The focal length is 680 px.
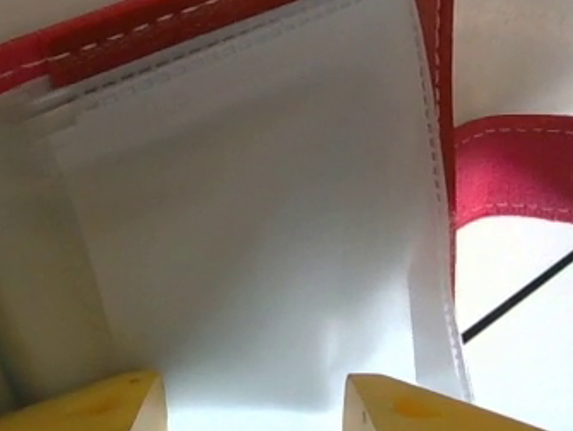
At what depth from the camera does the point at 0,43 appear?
0.066 meters

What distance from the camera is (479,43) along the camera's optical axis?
11.6cm

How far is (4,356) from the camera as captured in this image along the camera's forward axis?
7.7 centimetres

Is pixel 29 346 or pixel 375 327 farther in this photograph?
pixel 375 327

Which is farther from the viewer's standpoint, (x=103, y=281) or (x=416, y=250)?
(x=416, y=250)

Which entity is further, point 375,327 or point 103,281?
point 375,327

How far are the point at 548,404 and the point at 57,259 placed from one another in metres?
0.169

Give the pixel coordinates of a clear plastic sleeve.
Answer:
(247,190)

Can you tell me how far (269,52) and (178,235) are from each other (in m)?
0.025

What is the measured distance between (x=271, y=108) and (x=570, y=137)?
0.195 feet

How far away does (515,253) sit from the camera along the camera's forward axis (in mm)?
154

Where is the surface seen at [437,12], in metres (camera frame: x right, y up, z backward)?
(0.023, 0.031, -0.101)

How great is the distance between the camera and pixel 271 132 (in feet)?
0.284

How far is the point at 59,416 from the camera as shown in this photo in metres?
0.076

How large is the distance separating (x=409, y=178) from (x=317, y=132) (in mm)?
22

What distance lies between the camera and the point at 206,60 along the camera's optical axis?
0.254 ft

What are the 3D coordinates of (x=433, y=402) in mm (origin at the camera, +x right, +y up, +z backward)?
(17, -22, -83)

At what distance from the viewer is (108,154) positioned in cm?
7.4
